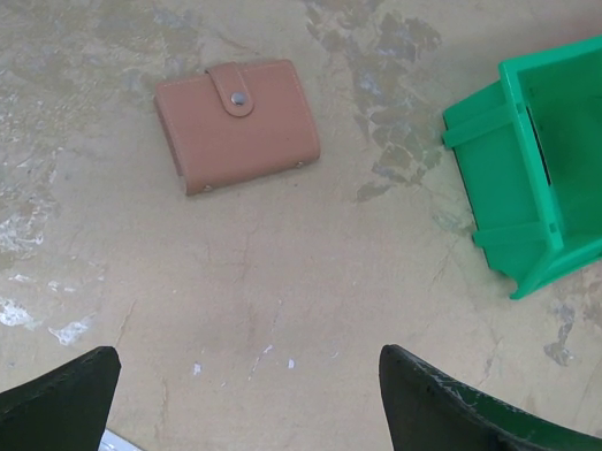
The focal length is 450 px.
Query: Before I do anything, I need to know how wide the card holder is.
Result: Probably around 0.106 m.
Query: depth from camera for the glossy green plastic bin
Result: Roughly 0.362 m.
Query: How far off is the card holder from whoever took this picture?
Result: Depth: 0.308 m.
